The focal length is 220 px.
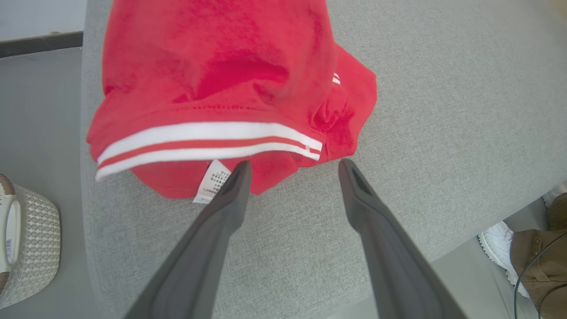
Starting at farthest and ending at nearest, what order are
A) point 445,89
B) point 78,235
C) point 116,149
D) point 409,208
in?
point 78,235 > point 445,89 > point 409,208 > point 116,149

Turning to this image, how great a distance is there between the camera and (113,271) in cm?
16.7

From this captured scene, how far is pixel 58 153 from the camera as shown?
0.506 meters

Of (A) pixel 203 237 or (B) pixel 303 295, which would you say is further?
(B) pixel 303 295

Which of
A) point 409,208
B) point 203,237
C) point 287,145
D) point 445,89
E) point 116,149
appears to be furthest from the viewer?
point 445,89

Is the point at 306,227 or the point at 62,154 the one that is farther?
the point at 62,154

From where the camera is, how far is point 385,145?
8.99 inches

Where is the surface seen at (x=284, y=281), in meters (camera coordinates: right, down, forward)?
(0.002, 0.100, 0.178)

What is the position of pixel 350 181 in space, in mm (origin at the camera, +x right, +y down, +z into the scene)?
(29, 10, 93)

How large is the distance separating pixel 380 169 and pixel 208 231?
19.0 centimetres

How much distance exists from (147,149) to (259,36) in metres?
0.070

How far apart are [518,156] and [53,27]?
3.411 ft

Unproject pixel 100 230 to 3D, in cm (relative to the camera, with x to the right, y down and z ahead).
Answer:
(-14.8, 5.9, 17.5)

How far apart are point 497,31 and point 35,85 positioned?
103.6 centimetres

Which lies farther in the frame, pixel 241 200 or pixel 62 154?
pixel 62 154

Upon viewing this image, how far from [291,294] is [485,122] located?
0.312 m

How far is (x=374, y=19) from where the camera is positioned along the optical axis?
0.292 m

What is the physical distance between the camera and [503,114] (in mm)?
284

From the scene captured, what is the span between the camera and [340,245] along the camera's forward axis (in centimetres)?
18.8

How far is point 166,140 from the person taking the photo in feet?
0.320

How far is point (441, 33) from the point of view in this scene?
31.1 centimetres

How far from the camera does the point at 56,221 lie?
0.426m

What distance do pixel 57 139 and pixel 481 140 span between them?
2.731 feet
